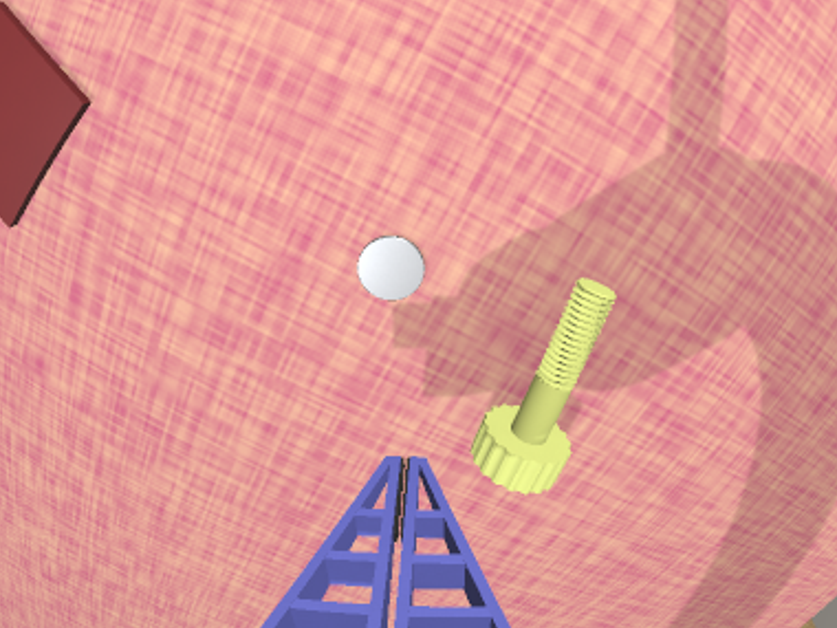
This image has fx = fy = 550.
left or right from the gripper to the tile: left
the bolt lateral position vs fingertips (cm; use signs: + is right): 3.4
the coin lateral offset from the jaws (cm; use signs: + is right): -0.5
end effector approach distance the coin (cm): 2.6
